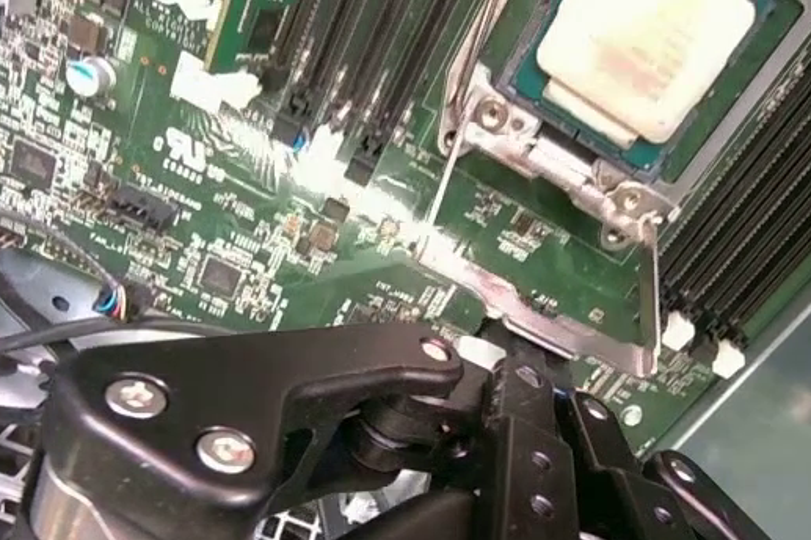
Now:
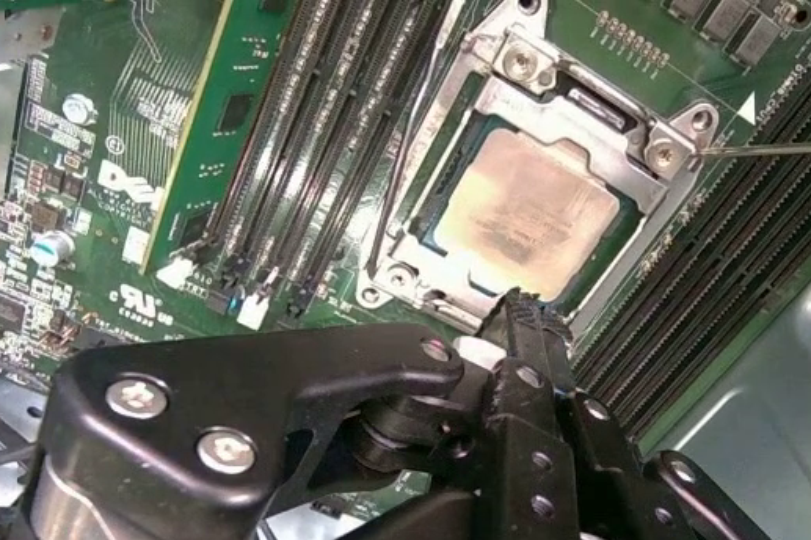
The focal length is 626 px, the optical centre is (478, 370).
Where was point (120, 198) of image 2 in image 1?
[170, 14]
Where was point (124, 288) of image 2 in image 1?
[171, 133]
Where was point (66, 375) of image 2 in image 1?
on the gripper
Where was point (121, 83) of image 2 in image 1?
out of view
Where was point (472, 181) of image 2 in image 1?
out of view
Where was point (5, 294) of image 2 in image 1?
[33, 141]
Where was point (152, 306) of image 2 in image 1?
[202, 157]
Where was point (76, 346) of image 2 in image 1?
[112, 209]
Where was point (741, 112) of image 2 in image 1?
out of view
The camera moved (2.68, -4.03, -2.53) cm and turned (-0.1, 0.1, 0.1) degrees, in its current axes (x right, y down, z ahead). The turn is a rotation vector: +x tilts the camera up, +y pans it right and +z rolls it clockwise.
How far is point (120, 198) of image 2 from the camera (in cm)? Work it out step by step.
Same point in image 1: (170, 14)
Lens distortion: small
With the camera's turn undone = (170, 14) rotated by (0.1, -0.1, -0.1) degrees = (168, 13)
Shift in y = 13 - 198 = -185 px
Pixels from centre = 13 - 370 = -357 px
Depth = (focal length * move down - pixels from centre * move ahead) / shift = (626 * (-4.03) - (-357) * (-2.53)) / (-185) = (-2522.78 - 903.21) / (-185) = -3425.99 / (-185) = 18.5 cm
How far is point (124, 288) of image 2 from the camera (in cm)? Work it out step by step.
Same point in image 1: (171, 133)
Lens distortion: small
With the camera's turn undone = (171, 133) rotated by (0.1, -0.1, -0.1) degrees = (169, 132)
Shift in y = 132 - 288 = -156 px
Pixels from centre = 132 - 370 = -238 px
Depth = (focal length * move down - pixels from centre * move ahead) / shift = (626 * (-4.03) - (-238) * (-2.53)) / (-156) = (-2522.78 - 602.14) / (-156) = -3124.92 / (-156) = 20.0 cm
